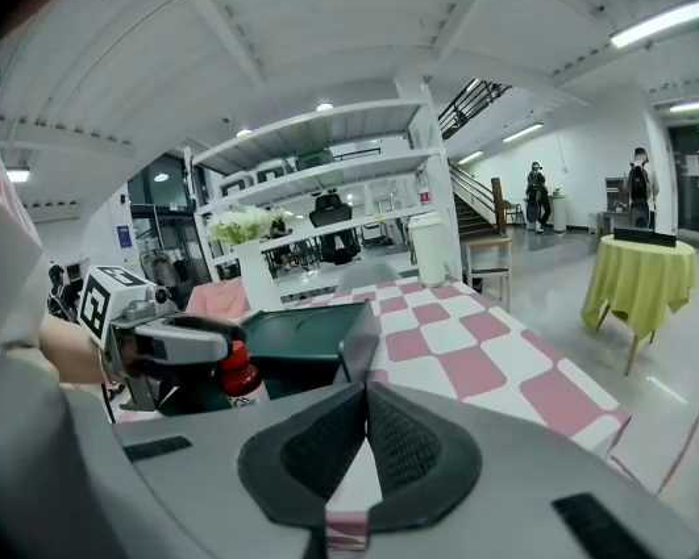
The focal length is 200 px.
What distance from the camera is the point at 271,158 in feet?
5.968

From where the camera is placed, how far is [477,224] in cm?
410.5

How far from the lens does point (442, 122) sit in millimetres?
4949

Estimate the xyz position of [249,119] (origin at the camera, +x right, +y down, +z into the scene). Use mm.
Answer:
(-3123, -4859, 4852)

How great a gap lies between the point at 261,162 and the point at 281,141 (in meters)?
0.433

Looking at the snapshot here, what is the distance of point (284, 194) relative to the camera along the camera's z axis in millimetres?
1827

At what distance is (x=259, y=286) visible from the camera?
56.2 cm

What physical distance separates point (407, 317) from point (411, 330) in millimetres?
53

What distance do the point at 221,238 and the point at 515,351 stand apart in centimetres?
69.2

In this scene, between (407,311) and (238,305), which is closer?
(407,311)

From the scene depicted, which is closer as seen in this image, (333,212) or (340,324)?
(340,324)

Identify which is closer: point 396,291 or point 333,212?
point 396,291

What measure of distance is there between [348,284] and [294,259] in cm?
514.8

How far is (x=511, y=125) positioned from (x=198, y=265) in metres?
9.404

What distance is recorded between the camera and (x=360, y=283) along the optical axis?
91.2 centimetres

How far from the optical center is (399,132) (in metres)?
1.770

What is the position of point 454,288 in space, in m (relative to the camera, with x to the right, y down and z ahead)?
(0.269, 0.023, 0.468)

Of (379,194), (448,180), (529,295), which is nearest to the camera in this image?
(448,180)

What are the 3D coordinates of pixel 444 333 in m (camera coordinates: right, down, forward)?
(0.160, 0.092, 0.307)

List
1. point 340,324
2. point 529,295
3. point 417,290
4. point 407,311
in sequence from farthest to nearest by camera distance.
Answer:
1. point 529,295
2. point 417,290
3. point 407,311
4. point 340,324

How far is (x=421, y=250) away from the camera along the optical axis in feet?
1.622

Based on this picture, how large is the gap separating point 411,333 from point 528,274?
2.765 meters

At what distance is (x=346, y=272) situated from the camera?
109.2 cm
